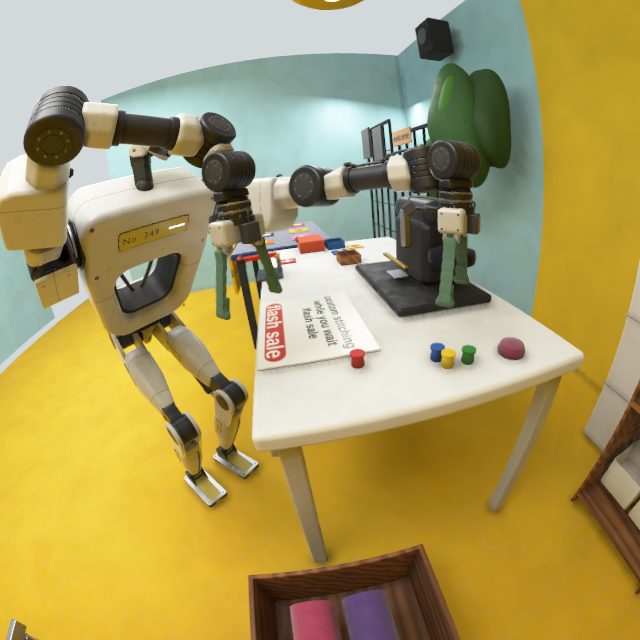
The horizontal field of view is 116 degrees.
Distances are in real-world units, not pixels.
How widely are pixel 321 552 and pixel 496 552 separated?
0.63 metres

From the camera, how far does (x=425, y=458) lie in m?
1.26

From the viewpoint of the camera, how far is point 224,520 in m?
1.06

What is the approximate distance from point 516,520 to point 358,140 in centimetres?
386.0

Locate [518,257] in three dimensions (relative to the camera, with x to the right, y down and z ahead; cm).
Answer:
(150.5, -47.4, 203.4)

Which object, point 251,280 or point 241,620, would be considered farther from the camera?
point 251,280

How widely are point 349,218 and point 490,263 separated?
74.85 inches

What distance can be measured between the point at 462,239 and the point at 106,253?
809mm

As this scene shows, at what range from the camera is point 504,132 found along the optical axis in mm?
1499

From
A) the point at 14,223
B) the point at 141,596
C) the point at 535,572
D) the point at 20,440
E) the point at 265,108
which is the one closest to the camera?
the point at 14,223

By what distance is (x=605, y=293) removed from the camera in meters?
1.27

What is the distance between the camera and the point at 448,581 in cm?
73.4

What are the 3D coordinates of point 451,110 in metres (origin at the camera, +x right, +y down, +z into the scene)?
(0.860, -1.370, 1.621)

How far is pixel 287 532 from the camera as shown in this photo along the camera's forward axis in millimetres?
1007

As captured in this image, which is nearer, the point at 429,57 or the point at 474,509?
the point at 474,509

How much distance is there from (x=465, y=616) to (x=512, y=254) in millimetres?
2324

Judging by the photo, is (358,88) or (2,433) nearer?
(2,433)

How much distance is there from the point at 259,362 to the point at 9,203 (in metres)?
0.64

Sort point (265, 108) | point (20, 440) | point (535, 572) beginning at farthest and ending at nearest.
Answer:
1. point (265, 108)
2. point (20, 440)
3. point (535, 572)

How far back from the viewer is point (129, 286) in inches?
36.13

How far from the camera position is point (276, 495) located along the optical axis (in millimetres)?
1173

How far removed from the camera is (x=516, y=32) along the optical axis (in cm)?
119.9

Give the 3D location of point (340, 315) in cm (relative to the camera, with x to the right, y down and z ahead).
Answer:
(6.1, -1.3, 93.8)
